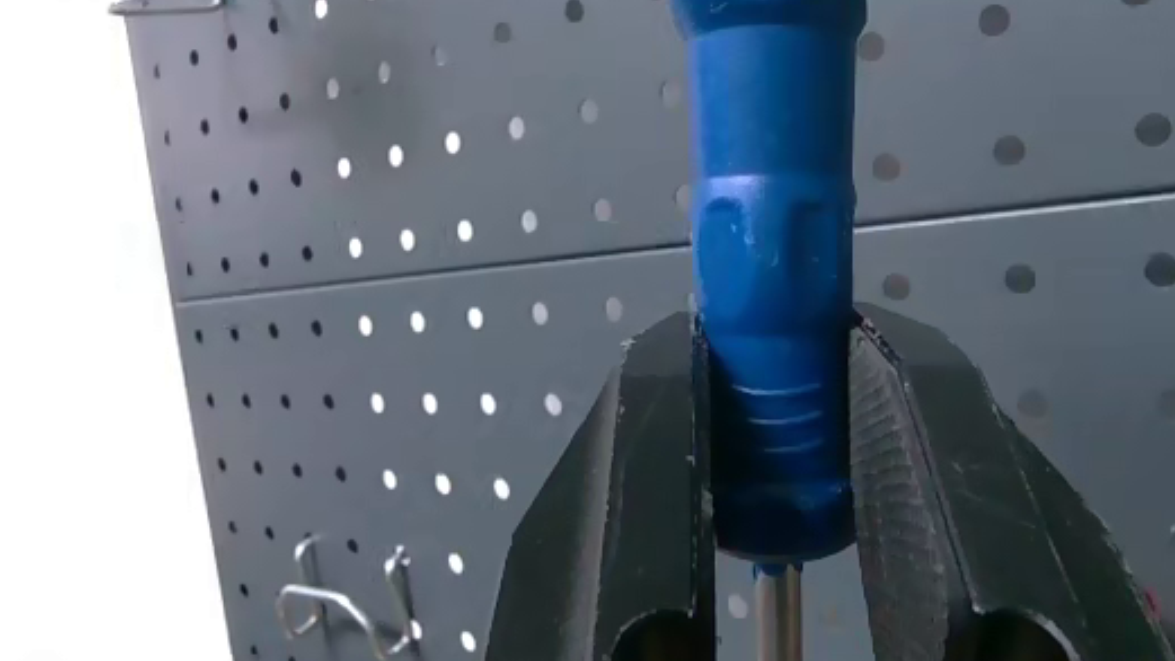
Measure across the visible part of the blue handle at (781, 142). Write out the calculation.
Physical size ~ 1.6 cm
Opposite edges: (693, 142), (851, 142)
Apparent size = 851 - 693 = 158 px
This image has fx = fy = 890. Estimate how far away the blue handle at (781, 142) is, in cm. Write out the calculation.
Distance = focal length * physical size / apparent size = 890 * 1.6 / 158 = 9.0 cm
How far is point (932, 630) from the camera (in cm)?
6.3
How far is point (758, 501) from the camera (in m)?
0.091
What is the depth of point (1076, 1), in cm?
17.9
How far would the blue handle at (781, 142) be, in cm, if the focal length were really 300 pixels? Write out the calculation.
Distance = focal length * physical size / apparent size = 300 * 1.6 / 158 = 3.0 cm
